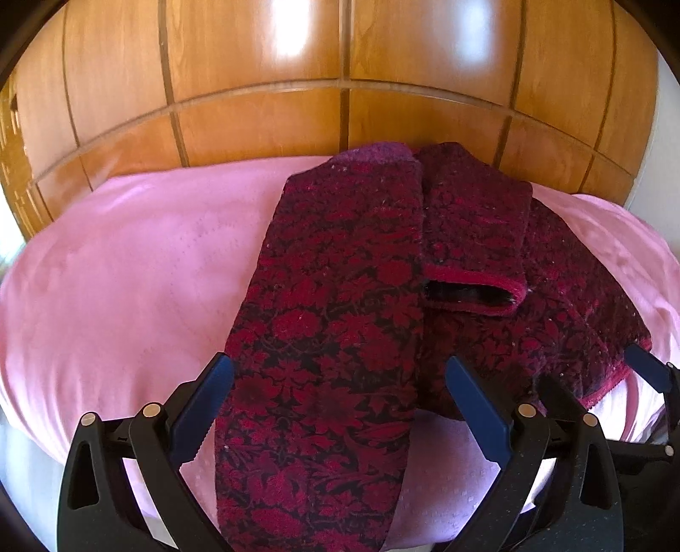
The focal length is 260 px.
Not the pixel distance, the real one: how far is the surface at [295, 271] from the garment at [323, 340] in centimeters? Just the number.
6.4
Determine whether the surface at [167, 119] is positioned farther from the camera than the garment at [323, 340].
yes
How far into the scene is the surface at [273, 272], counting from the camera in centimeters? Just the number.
19.1
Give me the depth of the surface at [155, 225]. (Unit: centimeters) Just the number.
30.9
